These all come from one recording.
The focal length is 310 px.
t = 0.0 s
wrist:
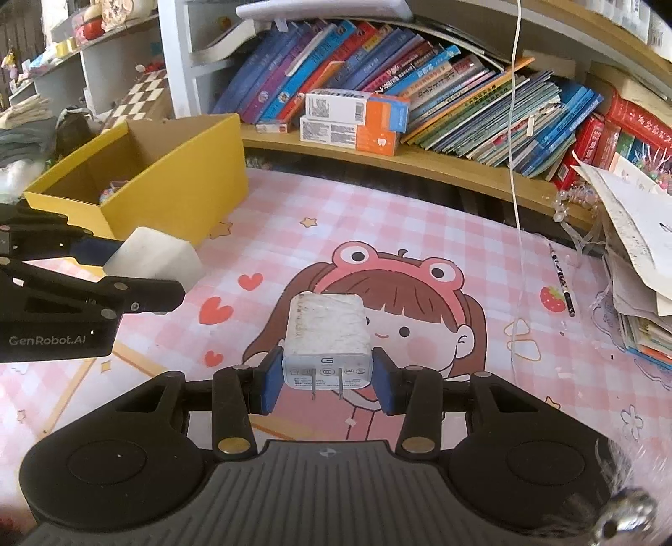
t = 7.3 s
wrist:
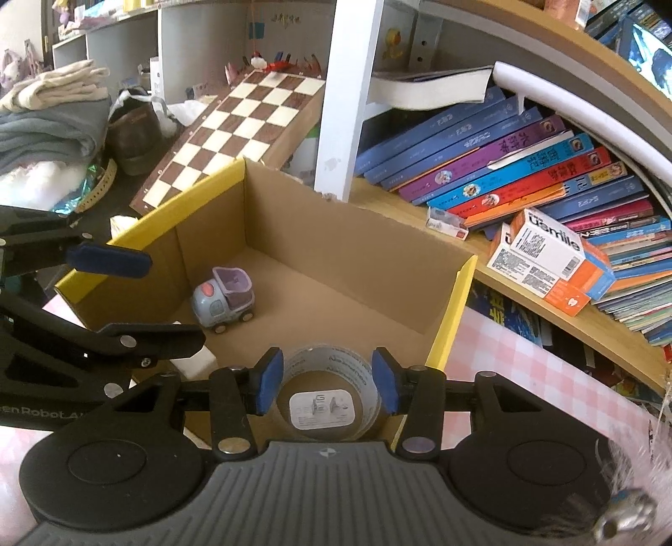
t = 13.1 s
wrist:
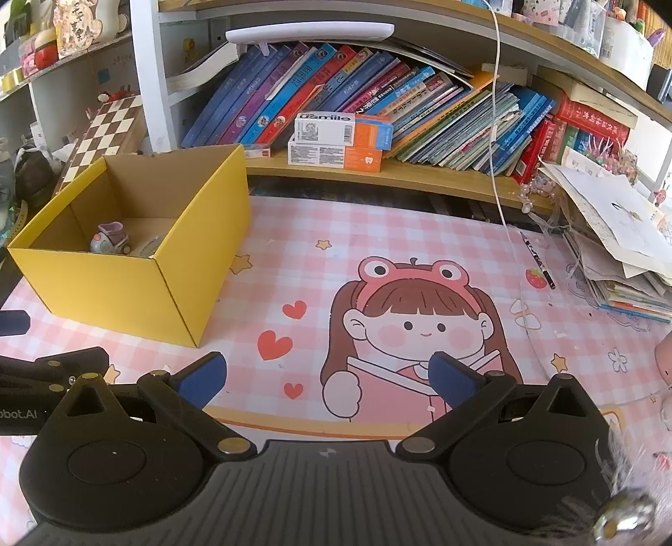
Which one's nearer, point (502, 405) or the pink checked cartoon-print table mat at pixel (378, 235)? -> Point (502, 405).
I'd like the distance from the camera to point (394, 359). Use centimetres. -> About 28.8 centimeters.
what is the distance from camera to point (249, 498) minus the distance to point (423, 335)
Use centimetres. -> About -26.7 centimeters.
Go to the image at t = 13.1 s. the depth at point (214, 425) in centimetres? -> About 6.3 centimeters.
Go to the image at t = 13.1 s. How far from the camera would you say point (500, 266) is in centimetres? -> About 38.8 centimeters.
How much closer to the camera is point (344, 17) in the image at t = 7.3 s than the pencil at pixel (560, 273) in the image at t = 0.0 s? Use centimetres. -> 9.7 centimeters.
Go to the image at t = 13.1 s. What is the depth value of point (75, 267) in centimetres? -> About 21.8 centimeters.
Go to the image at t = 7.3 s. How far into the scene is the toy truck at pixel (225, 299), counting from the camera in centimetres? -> About 27.1 centimeters.
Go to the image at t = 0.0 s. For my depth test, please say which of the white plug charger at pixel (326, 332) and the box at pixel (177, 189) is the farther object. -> The box.
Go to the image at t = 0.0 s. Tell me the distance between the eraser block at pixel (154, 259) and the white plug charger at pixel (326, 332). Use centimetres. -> About 10.8 centimeters.
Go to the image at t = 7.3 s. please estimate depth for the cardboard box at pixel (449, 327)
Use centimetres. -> About 18.1 centimeters.
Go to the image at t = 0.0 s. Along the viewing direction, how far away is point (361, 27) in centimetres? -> About 34.2 centimeters.
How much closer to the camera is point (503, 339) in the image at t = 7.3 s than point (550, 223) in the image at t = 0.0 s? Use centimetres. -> 6.8 centimeters.
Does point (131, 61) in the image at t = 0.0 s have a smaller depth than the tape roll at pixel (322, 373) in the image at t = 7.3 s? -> No.
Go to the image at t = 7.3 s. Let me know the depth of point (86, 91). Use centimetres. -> About 28.2 centimeters.
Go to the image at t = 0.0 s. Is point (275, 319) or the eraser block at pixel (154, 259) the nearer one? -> The eraser block at pixel (154, 259).
